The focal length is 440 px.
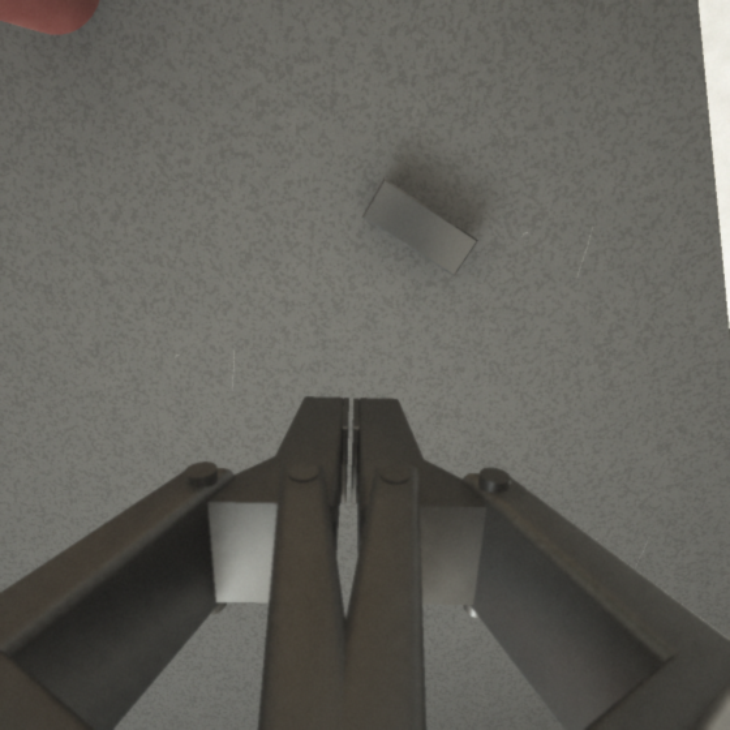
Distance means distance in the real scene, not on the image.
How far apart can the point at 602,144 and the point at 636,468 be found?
0.695 ft

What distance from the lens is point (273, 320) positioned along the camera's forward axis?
0.278 m

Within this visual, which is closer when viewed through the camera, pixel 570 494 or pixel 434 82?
pixel 434 82

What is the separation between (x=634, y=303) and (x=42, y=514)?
443mm

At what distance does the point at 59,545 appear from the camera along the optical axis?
344mm

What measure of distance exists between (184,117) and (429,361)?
0.200 m

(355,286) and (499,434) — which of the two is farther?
(499,434)

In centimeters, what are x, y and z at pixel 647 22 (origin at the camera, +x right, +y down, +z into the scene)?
(14.3, -17.3, 22.1)

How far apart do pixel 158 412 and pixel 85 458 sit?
70mm

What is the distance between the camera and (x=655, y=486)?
0.309m

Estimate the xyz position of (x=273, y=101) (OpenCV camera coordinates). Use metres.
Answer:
(-0.050, -0.144, 0.238)

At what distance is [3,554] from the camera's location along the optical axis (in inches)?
13.74

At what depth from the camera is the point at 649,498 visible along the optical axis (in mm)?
312

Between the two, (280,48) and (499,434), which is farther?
(499,434)

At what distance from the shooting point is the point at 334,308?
0.901ft

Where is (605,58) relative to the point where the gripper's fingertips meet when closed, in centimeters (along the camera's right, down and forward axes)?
(12.8, -17.5, 12.1)

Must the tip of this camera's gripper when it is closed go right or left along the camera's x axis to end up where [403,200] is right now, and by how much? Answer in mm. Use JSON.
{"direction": "right", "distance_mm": 24}

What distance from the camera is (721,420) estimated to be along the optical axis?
0.290 m

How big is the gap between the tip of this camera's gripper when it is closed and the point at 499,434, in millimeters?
218

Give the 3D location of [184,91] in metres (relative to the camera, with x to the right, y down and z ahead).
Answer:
(-0.098, -0.149, 0.238)

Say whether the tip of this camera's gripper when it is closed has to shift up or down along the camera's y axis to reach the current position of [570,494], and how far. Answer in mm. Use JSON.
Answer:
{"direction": "down", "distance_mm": 77}

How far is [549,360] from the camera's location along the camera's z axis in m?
0.281

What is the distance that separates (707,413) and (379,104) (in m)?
0.283

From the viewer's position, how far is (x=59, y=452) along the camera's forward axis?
0.316 m

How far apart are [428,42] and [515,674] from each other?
0.465 meters
